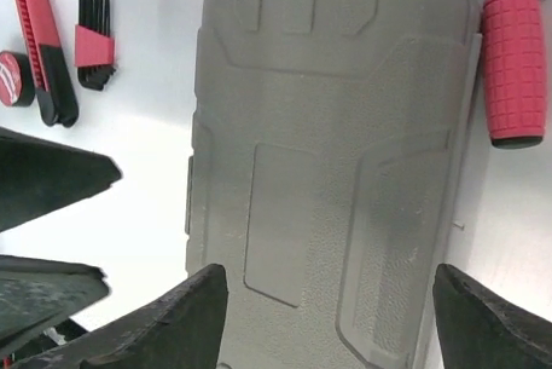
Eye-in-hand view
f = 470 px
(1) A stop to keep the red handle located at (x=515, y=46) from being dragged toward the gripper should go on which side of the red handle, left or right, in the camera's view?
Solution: left
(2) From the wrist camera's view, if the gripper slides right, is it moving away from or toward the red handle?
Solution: toward
